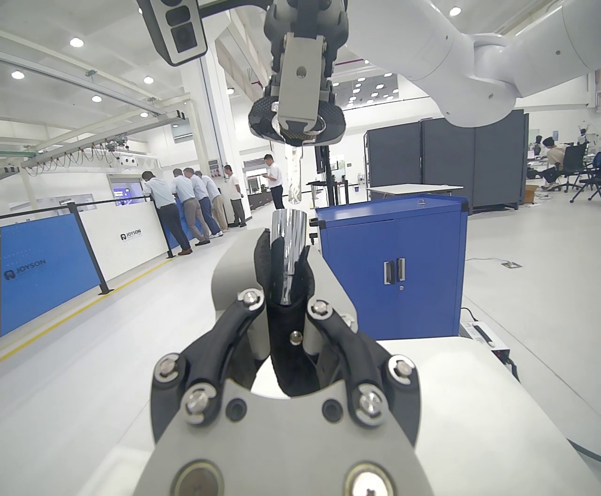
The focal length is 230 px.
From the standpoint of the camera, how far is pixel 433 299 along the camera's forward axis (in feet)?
3.449

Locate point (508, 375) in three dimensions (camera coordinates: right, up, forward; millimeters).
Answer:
(389, -217, 362)

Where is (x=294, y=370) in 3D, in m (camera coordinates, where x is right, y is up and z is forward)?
(0.004, -0.059, 0.110)

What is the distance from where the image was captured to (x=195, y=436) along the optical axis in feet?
0.175

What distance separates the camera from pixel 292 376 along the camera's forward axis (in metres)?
0.111

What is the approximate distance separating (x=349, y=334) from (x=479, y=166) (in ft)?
16.086

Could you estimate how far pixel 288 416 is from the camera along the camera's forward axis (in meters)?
0.057

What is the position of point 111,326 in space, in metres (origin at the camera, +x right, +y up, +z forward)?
(-1.616, -0.681, 1.992)

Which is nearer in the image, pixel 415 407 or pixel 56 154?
pixel 415 407

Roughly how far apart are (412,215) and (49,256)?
327.0cm

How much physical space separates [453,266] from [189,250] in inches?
162.22

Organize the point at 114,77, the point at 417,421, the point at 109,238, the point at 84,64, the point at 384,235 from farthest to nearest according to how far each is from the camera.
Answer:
the point at 114,77 > the point at 84,64 > the point at 109,238 > the point at 384,235 > the point at 417,421

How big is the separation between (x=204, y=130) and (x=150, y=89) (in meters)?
1.708

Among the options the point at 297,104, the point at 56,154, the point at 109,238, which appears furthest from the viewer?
the point at 56,154

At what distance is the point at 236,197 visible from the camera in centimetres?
556.2

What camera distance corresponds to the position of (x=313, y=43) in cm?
11.4

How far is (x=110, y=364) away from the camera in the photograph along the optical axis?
1.480 m

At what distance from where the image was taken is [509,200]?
11.881 ft

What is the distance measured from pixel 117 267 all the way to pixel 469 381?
12.278 feet

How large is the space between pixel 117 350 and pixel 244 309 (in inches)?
83.30

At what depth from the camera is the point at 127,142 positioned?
5.760 m

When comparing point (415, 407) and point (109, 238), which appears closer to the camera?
point (415, 407)

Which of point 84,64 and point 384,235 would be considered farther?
point 84,64
